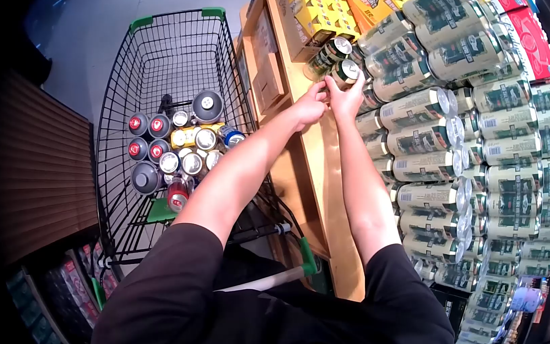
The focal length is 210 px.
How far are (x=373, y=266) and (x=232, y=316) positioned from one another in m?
0.21

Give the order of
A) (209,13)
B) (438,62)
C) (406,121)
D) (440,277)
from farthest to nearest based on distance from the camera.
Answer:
(209,13) → (440,277) → (406,121) → (438,62)

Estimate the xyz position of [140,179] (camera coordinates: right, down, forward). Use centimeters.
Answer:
(-42.2, 2.4, 54.2)

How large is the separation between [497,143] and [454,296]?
0.51 meters

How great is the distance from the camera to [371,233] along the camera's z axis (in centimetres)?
30.4

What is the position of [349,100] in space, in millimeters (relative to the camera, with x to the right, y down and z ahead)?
(159, -158, 415)

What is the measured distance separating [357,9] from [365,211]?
53.5 centimetres

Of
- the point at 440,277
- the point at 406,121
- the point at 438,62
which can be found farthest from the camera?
the point at 440,277

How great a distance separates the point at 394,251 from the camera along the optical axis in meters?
0.25

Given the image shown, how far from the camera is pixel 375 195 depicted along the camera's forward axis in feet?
1.06

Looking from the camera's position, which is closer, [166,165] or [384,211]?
[384,211]

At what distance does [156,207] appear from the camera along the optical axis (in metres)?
0.59

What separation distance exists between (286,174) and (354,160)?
1.885ft

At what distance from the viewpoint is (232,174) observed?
272 millimetres

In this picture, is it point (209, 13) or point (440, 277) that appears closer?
point (440, 277)

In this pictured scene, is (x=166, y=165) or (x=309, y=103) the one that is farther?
(x=166, y=165)

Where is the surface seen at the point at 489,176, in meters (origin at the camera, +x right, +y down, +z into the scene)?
(0.492, 0.013, 0.281)

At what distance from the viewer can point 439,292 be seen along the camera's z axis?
44.1cm

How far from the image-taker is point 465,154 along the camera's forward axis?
318 millimetres

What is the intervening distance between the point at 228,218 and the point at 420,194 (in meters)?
0.40

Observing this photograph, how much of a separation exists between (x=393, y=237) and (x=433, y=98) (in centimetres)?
27.3

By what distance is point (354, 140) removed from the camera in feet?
1.28

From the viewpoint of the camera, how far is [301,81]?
55.9 centimetres
